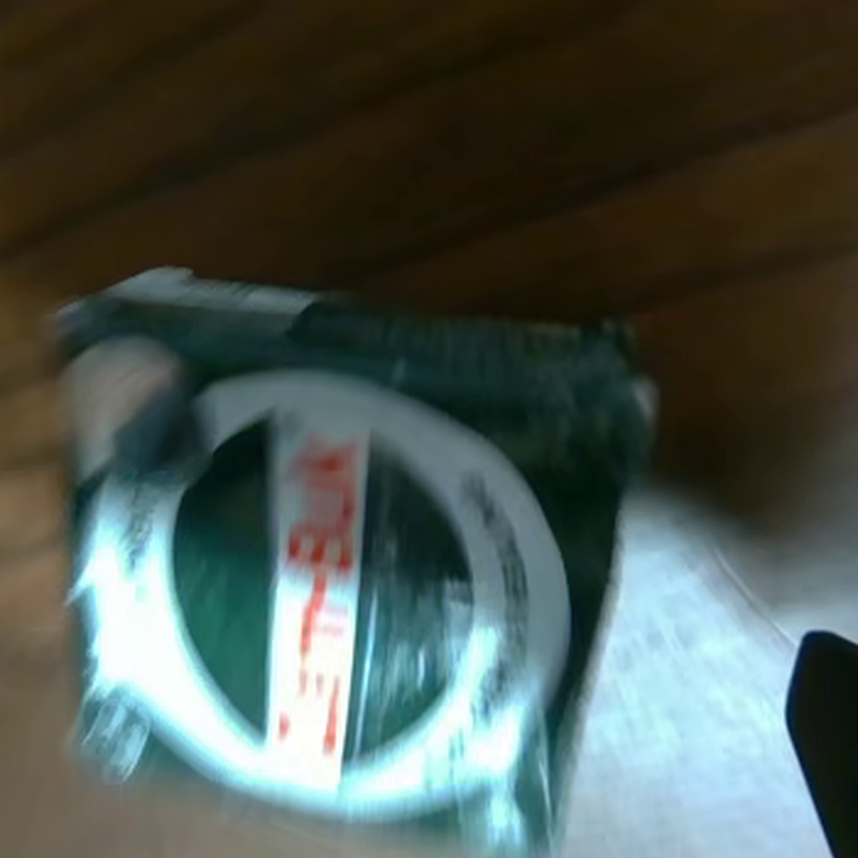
In reality, the teal packet is six centimetres wide.
